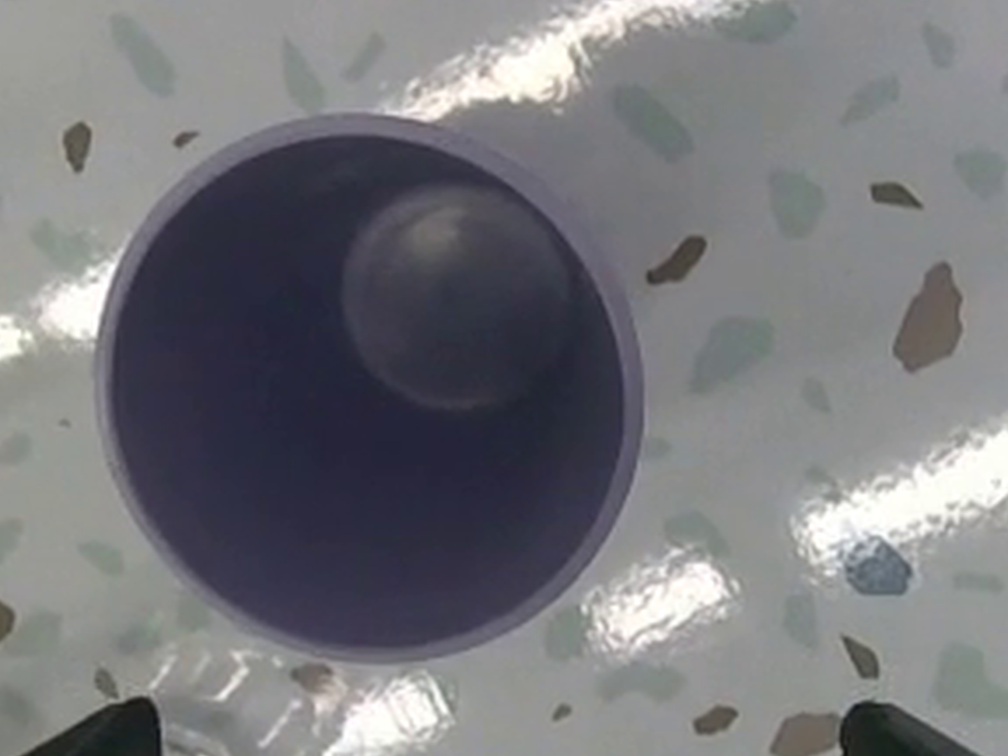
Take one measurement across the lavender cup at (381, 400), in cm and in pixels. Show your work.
Physical span: about 7.7 cm
Edges: (170, 189), (569, 588)
Apparent span = sqrt((569 - 170)^2 + (588 - 189)^2) = 564 px
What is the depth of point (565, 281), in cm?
28.9
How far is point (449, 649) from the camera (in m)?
0.204
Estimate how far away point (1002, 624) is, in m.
0.305
